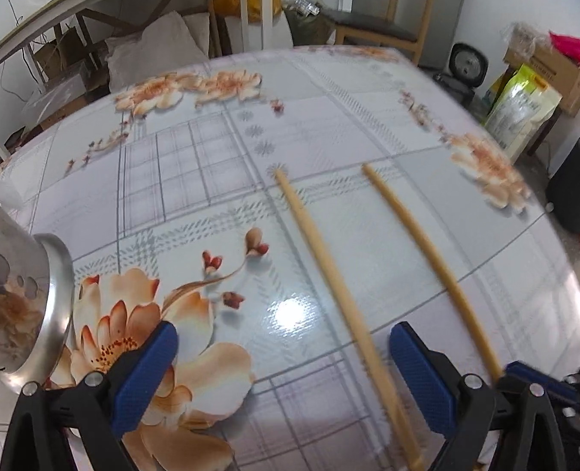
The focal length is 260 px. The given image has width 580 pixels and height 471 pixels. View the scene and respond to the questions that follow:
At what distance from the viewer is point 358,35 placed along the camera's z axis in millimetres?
720

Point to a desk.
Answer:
[65,3]

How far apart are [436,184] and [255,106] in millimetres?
160

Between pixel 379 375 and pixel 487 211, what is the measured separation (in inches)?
5.88

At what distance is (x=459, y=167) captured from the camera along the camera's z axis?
0.181 meters

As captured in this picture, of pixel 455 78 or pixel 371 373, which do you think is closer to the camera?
pixel 371 373

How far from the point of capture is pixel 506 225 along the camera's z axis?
15.3 centimetres

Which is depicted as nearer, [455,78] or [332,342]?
[332,342]

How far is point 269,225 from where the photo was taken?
5.66 inches

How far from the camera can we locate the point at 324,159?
174mm

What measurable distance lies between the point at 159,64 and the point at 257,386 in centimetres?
132.8

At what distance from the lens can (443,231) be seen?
0.147m

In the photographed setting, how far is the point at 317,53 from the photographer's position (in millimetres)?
292

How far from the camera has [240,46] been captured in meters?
1.212

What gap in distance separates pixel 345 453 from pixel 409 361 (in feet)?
0.164

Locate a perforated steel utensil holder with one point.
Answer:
(9, 299)

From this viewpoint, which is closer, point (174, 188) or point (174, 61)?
point (174, 188)

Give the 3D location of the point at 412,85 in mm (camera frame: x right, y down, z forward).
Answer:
(151, -188, 262)

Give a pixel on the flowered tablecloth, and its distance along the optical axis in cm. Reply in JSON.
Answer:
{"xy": [366, 106], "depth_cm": 21.8}

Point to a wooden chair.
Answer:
[388,24]

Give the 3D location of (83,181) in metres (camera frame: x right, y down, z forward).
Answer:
(-0.167, -0.048, 0.164)
